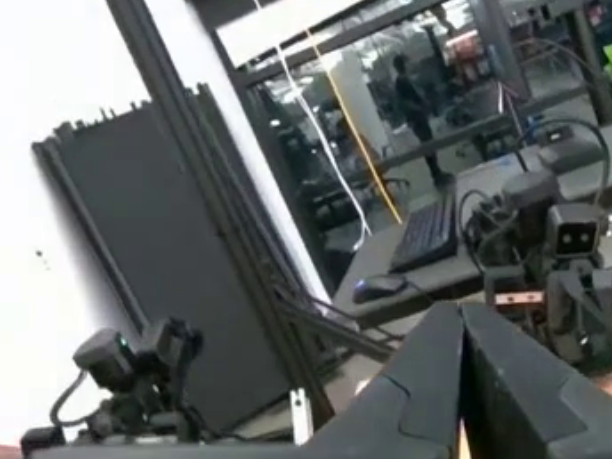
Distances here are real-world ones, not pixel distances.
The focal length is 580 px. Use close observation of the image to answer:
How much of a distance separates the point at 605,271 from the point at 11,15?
3.51 metres

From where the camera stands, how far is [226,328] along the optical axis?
329.9cm

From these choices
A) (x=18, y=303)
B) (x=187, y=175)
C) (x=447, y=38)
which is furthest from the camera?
(x=447, y=38)

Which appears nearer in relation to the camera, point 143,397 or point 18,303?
point 143,397

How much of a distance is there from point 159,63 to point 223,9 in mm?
3291

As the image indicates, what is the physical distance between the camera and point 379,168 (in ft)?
12.42

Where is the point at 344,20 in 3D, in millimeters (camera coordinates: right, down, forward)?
(248, -1318, 3614)

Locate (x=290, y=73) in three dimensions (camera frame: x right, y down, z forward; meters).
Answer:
(-0.084, -1.017, 3.808)

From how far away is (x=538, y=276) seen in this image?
1.851 ft

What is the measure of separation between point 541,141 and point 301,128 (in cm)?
270.1

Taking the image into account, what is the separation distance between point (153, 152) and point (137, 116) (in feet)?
0.74

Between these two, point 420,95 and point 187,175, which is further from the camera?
point 420,95

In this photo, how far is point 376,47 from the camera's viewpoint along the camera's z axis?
3613 mm

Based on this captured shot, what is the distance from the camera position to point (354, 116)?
3758 millimetres

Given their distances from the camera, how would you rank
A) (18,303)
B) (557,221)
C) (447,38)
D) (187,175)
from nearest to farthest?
(557,221)
(187,175)
(18,303)
(447,38)

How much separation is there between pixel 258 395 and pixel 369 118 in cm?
183.6

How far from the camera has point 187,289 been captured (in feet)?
10.76

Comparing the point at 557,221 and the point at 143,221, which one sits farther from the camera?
the point at 143,221

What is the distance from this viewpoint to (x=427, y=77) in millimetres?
3576

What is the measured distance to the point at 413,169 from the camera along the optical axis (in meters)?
3.73

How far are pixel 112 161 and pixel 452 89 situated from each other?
2.04 meters

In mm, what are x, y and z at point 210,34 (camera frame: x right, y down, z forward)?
(-603, -1277, 3901)

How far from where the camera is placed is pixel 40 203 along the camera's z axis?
126.43 inches
